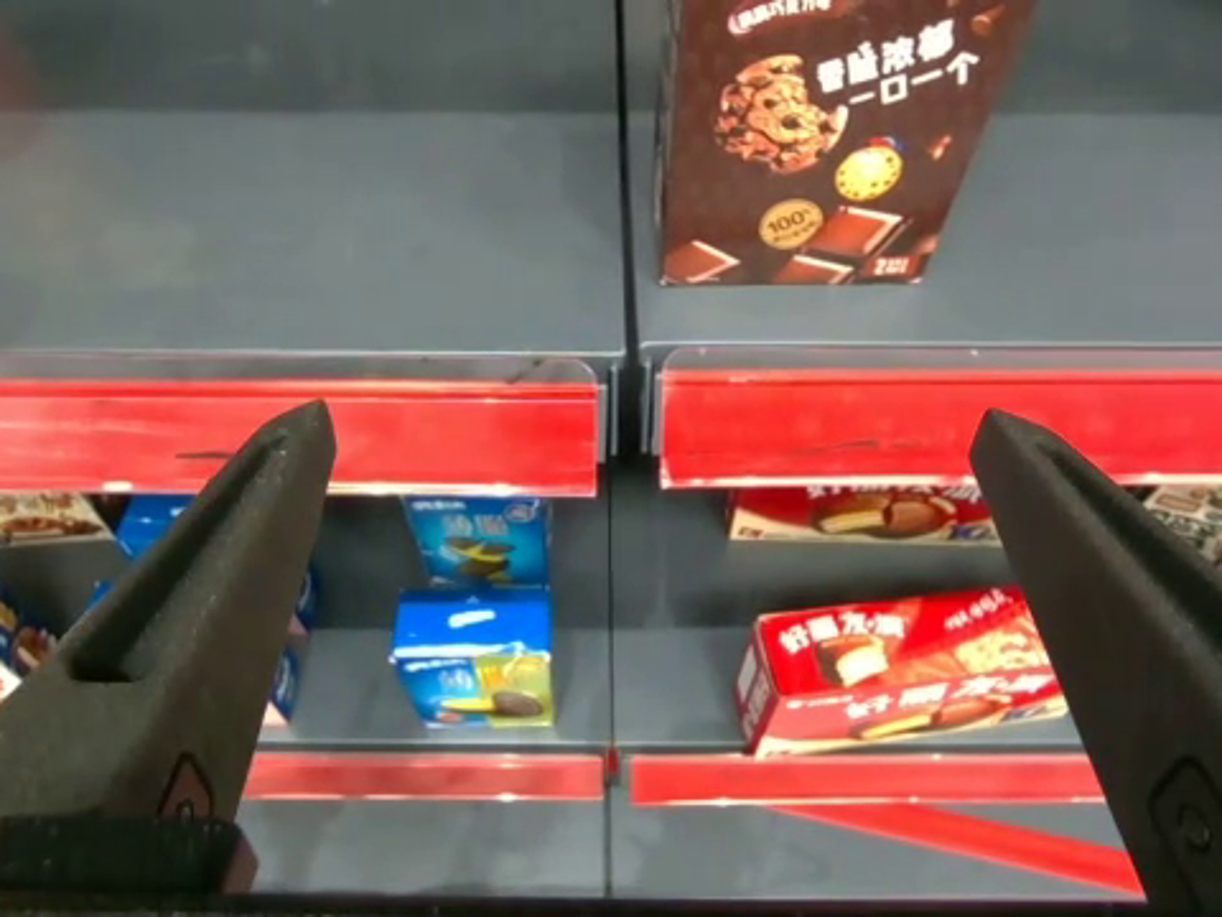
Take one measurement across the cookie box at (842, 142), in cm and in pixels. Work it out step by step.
Actual size ≈ 9.2 cm
Edge pixels: (660, 142), (976, 142)
Size in the image = 976 - 660 = 316 px
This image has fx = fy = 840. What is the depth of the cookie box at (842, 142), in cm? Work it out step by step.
Depth = focal length · actual size / size in the image = 840 · 9.2 / 316 = 24.5 cm
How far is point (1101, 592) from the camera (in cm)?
9.2
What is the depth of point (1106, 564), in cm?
9.0
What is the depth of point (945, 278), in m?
0.28
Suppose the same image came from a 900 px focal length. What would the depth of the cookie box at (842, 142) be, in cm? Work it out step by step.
Depth = focal length · actual size / size in the image = 900 · 9.2 / 316 = 26.2 cm
